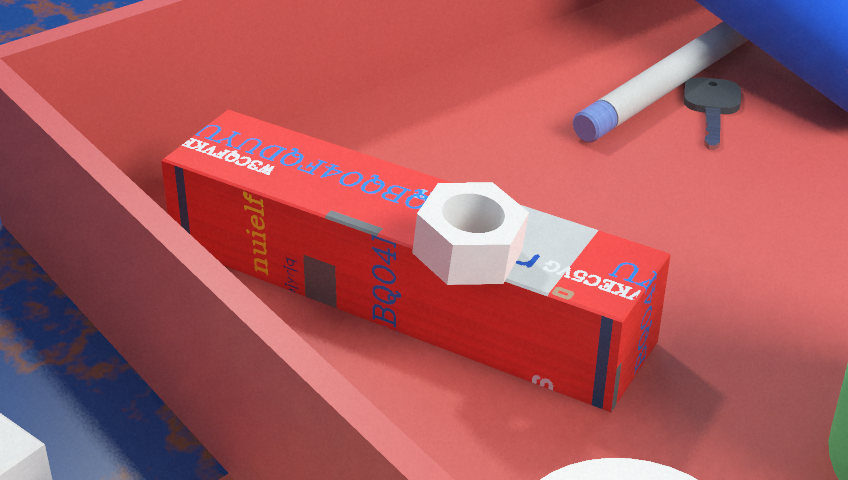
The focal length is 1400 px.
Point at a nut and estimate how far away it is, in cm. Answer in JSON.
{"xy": [467, 249], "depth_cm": 44.1}
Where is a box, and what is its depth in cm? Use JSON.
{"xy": [368, 268], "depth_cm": 48.5}
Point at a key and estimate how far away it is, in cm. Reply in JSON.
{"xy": [712, 103], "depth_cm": 61.6}
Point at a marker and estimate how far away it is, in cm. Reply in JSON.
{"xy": [655, 82], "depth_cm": 61.1}
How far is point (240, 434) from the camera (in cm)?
42.3
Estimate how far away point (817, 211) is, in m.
0.557
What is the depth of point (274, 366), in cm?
38.2
